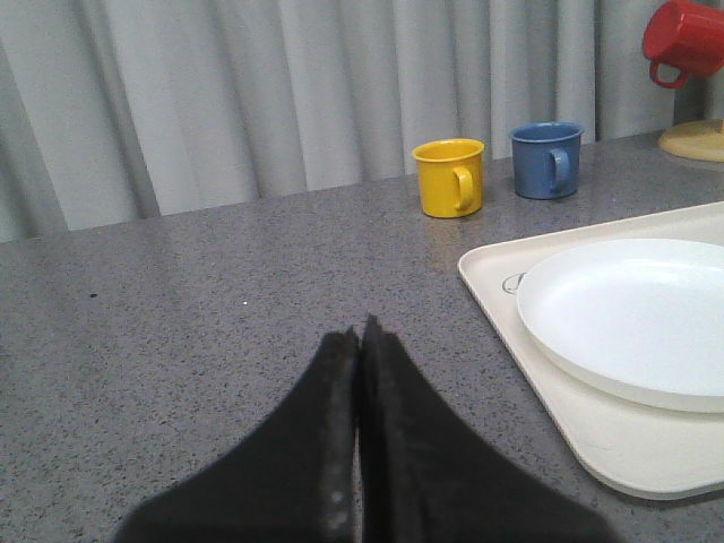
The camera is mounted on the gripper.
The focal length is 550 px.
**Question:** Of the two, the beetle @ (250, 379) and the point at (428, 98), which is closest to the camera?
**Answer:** The camera can't see the beetle from here.

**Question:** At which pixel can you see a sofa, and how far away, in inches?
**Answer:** The camera can't see the sofa from here.

